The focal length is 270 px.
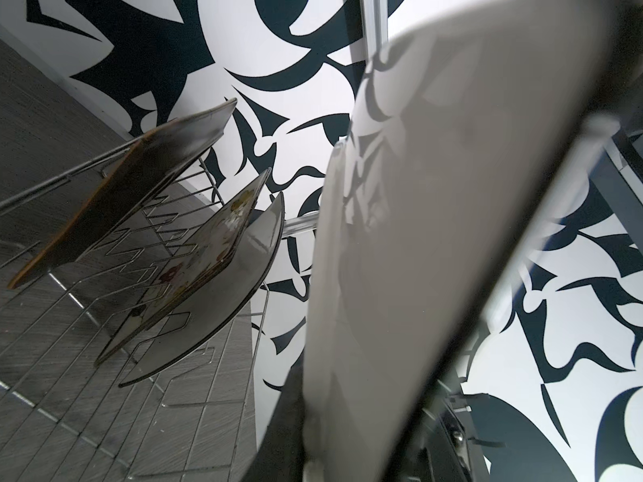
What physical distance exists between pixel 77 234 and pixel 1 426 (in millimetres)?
171

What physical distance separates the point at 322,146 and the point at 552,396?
679 mm

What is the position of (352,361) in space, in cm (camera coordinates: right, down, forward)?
(0.8, 3.0, 7.3)

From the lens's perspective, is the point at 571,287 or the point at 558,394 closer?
the point at 558,394

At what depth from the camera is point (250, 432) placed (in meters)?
0.59

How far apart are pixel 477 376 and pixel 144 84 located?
0.81m

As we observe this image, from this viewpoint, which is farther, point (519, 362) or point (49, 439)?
point (519, 362)

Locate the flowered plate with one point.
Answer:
[212, 246]

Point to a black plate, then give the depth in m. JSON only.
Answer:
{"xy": [133, 188], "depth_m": 0.196}

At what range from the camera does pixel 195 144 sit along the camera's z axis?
0.801 feet

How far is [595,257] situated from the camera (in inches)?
24.77

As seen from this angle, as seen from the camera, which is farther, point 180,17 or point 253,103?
point 253,103

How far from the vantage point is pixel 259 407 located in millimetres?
692

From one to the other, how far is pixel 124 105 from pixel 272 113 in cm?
22.9

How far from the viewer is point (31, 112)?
29.5cm

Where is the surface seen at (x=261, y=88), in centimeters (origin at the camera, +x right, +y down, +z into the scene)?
(-9.9, -23.5, 43.3)

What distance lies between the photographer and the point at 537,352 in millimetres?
596

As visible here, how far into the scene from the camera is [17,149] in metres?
0.28

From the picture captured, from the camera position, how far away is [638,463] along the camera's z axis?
507mm
